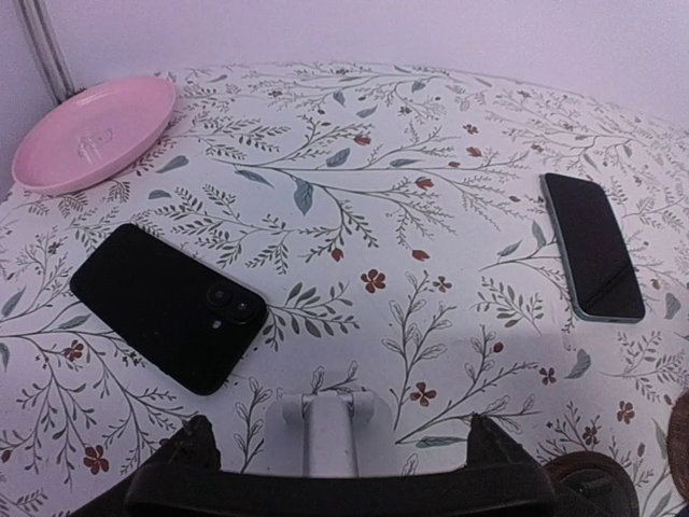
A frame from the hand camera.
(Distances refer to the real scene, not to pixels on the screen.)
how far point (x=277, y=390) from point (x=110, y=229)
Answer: About 19.1 cm apart.
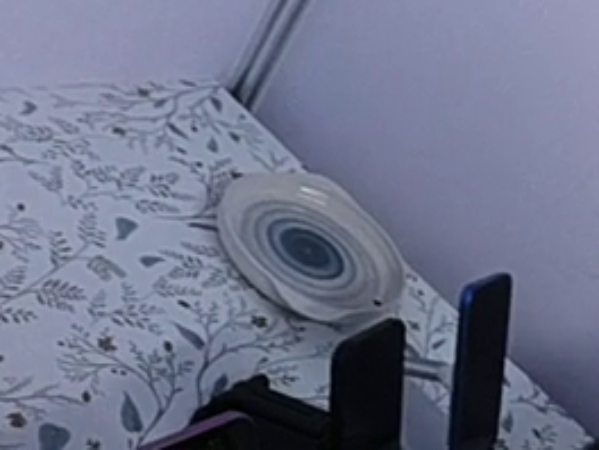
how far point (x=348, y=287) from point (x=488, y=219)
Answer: About 19.0 cm apart.
